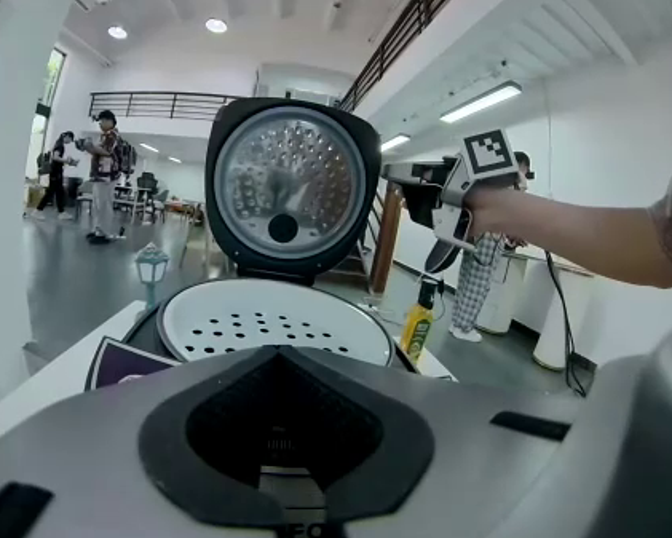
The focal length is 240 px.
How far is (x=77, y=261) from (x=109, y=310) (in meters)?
1.180

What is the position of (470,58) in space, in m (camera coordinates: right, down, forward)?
(1.415, -1.876, 1.740)

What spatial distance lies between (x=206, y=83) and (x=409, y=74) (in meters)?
5.647

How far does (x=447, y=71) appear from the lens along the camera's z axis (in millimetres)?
2006

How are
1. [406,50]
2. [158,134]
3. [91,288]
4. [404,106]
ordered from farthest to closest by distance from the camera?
[158,134] → [404,106] → [406,50] → [91,288]

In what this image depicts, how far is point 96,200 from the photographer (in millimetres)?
1919

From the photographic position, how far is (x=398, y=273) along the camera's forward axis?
13.564 feet

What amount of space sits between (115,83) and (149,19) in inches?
84.11

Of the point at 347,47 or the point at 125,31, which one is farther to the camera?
the point at 347,47

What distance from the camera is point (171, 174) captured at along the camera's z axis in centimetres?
618.5

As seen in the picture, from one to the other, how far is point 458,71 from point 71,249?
189.01 inches

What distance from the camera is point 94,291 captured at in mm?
1314

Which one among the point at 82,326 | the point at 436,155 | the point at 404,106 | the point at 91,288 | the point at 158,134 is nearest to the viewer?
the point at 82,326

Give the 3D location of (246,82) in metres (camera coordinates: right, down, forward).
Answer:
(-2.188, -5.056, 5.004)

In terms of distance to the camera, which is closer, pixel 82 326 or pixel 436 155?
pixel 82 326

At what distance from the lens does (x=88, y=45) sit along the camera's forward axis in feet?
7.822

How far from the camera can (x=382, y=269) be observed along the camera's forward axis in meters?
2.849

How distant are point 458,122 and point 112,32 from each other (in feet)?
26.776

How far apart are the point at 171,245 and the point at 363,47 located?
7.316 m

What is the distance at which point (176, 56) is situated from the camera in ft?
13.254

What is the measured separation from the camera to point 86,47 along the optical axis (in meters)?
2.381

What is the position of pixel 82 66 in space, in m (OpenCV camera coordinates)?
(-6.581, -5.404, 2.706)

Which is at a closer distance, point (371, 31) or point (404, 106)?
point (404, 106)
